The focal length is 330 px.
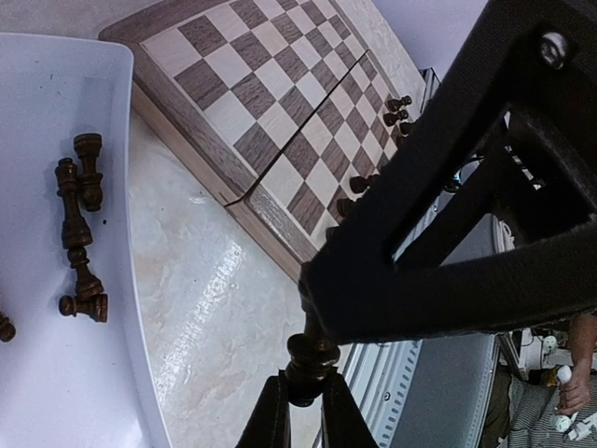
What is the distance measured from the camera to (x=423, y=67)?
62.2cm

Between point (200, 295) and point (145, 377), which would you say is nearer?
point (145, 377)

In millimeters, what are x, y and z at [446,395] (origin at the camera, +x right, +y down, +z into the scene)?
(231, 269, 437)

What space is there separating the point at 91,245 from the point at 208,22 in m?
0.175

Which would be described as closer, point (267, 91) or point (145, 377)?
point (145, 377)

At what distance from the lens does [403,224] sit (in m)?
0.062

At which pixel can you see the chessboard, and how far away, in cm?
(279, 94), 24.5 cm

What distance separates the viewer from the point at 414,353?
377 mm

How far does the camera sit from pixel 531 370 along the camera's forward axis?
0.768m

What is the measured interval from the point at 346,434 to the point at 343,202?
0.221m

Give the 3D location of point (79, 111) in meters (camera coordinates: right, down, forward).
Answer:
(-0.131, -0.067, 0.158)

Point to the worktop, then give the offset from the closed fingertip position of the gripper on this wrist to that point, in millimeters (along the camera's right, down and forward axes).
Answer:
(201, 299), offset (-66, -2, 111)

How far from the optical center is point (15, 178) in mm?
130

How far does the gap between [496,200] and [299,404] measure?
0.267 ft

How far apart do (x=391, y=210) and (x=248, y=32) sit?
23.5 cm

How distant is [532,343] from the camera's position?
0.763 metres

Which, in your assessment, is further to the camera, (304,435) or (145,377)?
(304,435)

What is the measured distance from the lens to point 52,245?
0.142 meters

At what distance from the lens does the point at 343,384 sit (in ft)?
0.274
